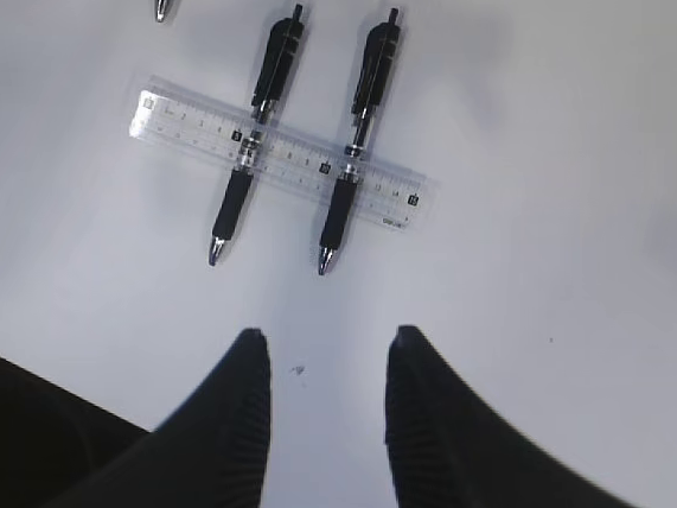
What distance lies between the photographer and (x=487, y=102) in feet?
1.02

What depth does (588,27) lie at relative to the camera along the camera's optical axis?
302mm

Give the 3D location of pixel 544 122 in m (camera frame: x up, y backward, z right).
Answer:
(0.070, -0.310, 0.110)

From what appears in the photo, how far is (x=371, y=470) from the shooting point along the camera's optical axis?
1.117 ft

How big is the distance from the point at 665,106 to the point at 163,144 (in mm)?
269

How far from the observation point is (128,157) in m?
0.32

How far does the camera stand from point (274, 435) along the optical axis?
1.116ft

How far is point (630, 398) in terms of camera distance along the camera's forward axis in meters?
0.33

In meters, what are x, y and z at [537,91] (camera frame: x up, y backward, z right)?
(0.086, -0.308, 0.106)

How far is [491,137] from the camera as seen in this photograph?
31.3 centimetres

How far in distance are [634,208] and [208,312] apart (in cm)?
24.0

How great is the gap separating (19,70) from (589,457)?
381 millimetres

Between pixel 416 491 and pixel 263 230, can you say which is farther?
pixel 263 230

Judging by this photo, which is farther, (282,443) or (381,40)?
(282,443)

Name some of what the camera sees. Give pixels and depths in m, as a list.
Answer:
- ruler [280, 152]: 0.309 m

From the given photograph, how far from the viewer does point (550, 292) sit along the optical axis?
0.32 m

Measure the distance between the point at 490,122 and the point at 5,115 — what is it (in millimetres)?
268

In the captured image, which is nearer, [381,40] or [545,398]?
[381,40]
